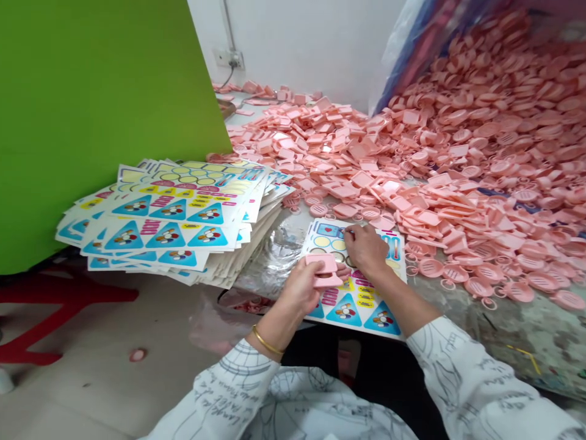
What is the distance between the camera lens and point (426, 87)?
605mm

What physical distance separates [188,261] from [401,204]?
1.626ft

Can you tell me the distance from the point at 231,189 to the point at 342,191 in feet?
0.880

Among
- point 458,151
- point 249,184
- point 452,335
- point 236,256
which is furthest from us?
point 458,151

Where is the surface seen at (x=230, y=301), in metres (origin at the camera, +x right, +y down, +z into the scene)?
(-0.250, 0.435, 0.804)

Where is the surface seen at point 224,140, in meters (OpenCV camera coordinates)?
(-0.199, -0.313, 0.606)

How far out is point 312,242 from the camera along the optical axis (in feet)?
1.387

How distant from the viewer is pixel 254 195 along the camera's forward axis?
0.403 metres

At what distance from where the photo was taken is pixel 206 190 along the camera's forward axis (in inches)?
16.18

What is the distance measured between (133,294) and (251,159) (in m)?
1.007

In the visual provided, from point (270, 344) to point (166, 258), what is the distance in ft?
0.739

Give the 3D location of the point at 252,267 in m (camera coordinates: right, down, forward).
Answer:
(-0.080, 0.126, 0.397)

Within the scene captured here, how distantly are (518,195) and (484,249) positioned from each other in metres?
0.291

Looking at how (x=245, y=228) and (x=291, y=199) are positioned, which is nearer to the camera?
(x=245, y=228)

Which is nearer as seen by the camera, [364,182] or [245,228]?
[245,228]

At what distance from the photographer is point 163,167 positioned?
1.571 feet

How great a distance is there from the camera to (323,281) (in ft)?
1.080

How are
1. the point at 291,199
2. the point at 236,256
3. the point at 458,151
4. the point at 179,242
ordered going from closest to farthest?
the point at 179,242
the point at 236,256
the point at 291,199
the point at 458,151

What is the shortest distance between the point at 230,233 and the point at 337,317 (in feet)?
0.863

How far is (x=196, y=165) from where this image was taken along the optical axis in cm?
50.8

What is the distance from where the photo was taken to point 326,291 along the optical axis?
1.140ft

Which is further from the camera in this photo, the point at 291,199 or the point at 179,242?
the point at 291,199

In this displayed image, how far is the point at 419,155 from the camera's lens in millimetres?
602
